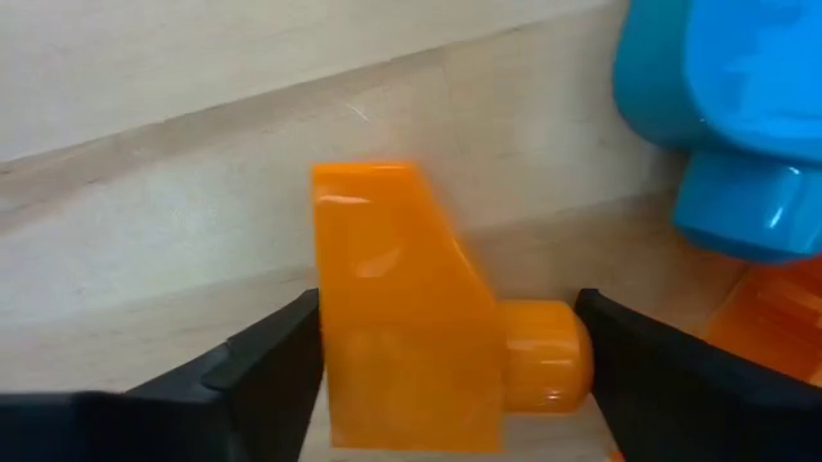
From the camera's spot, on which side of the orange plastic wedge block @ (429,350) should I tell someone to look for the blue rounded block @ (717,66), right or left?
right
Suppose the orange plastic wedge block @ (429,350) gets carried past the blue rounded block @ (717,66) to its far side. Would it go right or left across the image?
right
